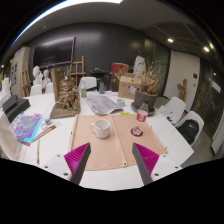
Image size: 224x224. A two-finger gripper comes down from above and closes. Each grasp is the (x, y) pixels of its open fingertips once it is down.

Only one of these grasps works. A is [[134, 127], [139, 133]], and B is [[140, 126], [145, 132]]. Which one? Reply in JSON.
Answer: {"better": "A", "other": "misses"}

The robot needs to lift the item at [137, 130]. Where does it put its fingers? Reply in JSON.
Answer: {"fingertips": [[132, 128], [141, 132]]}

